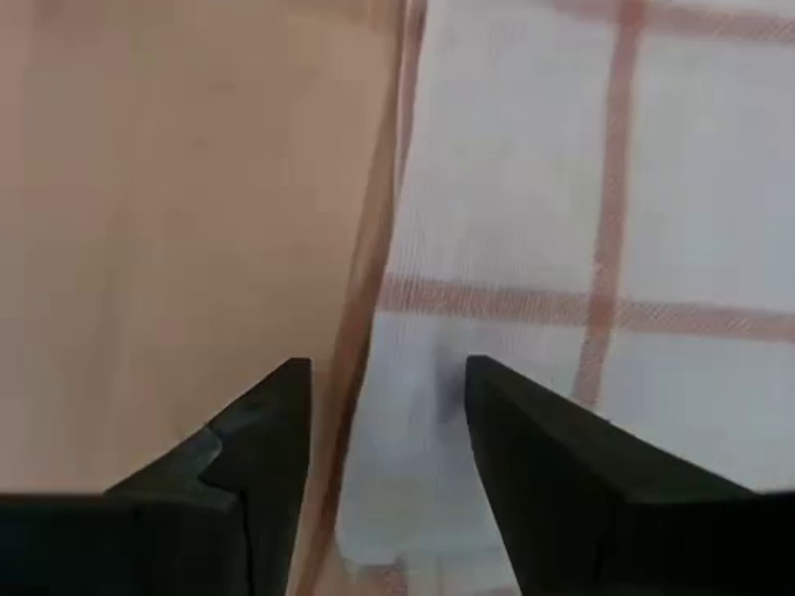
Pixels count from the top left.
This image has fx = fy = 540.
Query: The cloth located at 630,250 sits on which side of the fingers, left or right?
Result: right
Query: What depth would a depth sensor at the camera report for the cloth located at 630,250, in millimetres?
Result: 118
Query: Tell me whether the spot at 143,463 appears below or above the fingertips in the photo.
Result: below
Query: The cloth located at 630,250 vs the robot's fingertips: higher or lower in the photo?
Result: higher
